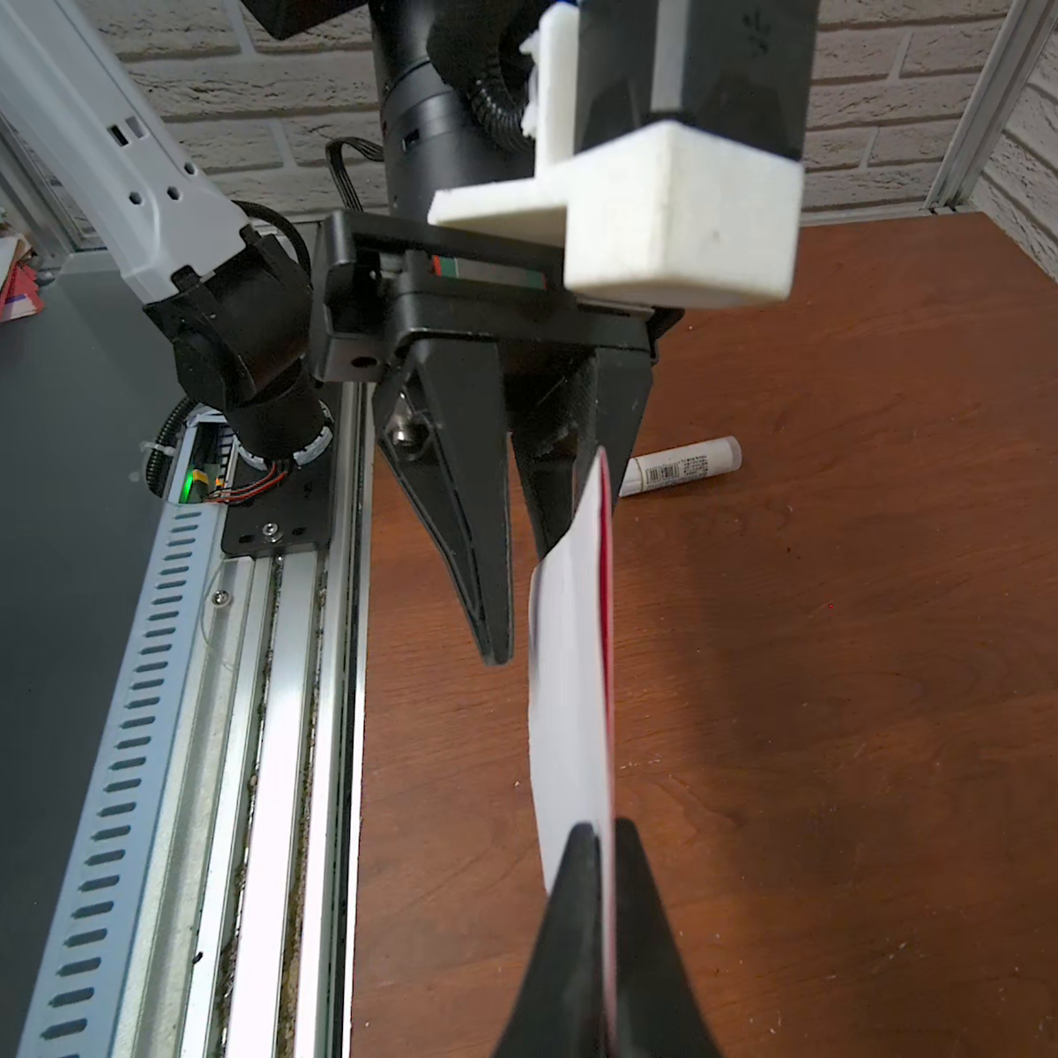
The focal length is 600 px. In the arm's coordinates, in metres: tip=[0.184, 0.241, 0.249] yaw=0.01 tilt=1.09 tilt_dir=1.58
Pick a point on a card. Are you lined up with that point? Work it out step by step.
Card: at (606, 838)
Spot straight below the gripper: (587, 932)
Gap right in the image ≈ 0.001 m
Gap up in the image ≈ 0.000 m
Image right, in the arm's axes = (cos(yaw), sin(yaw)) = (cos(0.01), sin(0.01)) = (1.000, 0.010)
Image up, in the arm's axes = (-sin(yaw), cos(yaw)) = (-0.010, 1.000)
Move = gap right * image right + gap up * image up = 0.001 * (1.000, 0.010) + 0.000 * (-0.010, 1.000) = (0.001, 0.000) m
New position = tip + move = (0.184, 0.241) + (0.001, 0.000) = (0.185, 0.241) m
Distance to move = sqrt(0.001^2 + 0.000^2) = 0.001 m
Lined up (within 0.02 m)? 0.001 < 0.02, so yes
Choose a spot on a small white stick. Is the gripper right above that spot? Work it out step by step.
Small white stick: at (682, 464)
Spot straight below the gripper: (587, 932)
Gap right in the image ≈ 0.068 m
Gap up in the image ≈ 0.272 m
Image right, in the arm's axes = (cos(yaw), sin(yaw)) = (cos(0.01), sin(0.01)) = (1.000, 0.010)
Image up, in the arm's axes = (-sin(yaw), cos(yaw)) = (-0.010, 1.000)
Move = gap right * image right + gap up * image up = 0.068 * (1.000, 0.010) + 0.272 * (-0.010, 1.000) = (0.065, 0.273) m
New position = tip + move = (0.184, 0.241) + (0.065, 0.273) = (0.249, 0.514) m
Distance to move = sqrt(0.065^2 + 0.273^2) = 0.281 m
Lined up (within 0.02 m)? 0.281 >= 0.02, so no
